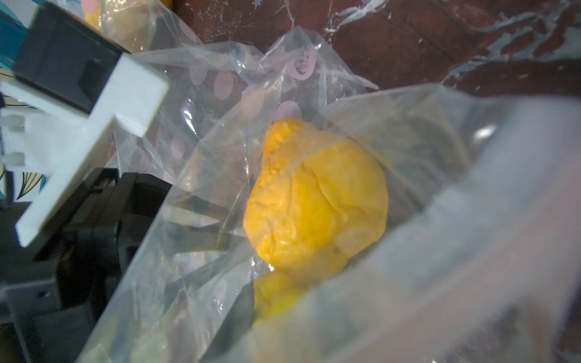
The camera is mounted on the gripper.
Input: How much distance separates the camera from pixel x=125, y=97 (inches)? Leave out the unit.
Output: 3.5
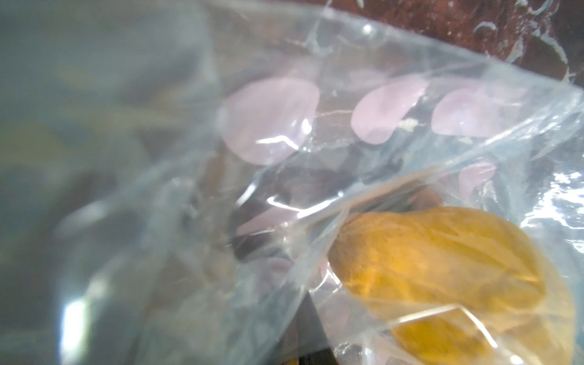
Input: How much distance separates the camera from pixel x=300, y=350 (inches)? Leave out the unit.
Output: 2.5
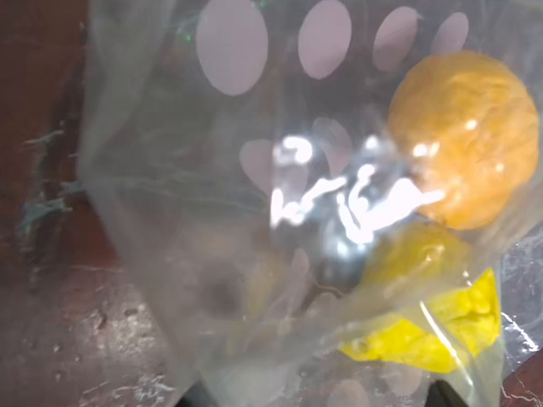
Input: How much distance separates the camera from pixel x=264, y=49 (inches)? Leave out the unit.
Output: 5.8
